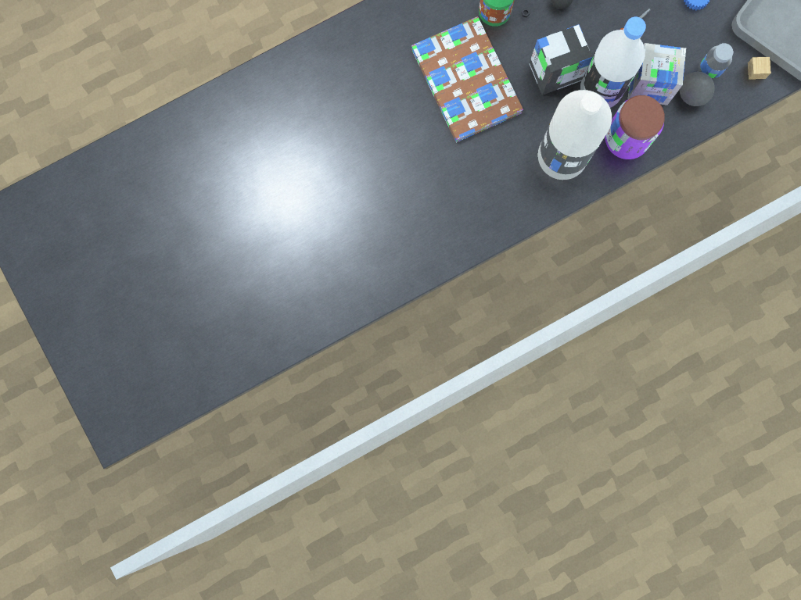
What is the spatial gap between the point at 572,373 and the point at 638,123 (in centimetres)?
92.1

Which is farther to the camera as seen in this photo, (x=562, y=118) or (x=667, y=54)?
(x=667, y=54)

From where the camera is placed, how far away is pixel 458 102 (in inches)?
81.04

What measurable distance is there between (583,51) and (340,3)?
3.434ft

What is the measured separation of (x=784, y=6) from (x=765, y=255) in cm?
81.2

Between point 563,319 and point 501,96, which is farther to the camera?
point 501,96

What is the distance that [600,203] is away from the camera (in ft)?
9.158

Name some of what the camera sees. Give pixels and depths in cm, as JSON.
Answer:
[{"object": "box", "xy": [659, 73], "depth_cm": 196.9}, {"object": "bottle", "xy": [616, 62], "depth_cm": 187.3}]

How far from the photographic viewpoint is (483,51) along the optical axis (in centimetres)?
207.1

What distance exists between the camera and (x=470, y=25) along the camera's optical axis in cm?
207.8

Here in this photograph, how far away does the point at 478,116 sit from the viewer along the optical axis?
2055mm

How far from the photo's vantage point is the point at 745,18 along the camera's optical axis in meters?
2.098

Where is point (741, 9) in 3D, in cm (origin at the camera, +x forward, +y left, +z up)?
(207.4, -60.0, 51.2)

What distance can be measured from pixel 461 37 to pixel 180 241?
61.0cm

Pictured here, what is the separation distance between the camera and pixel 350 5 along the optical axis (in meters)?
2.856

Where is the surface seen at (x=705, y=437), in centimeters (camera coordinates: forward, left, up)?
(271.7, -70.5, -31.7)

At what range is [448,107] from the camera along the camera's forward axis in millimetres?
2057

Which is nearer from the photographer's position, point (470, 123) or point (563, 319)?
point (563, 319)
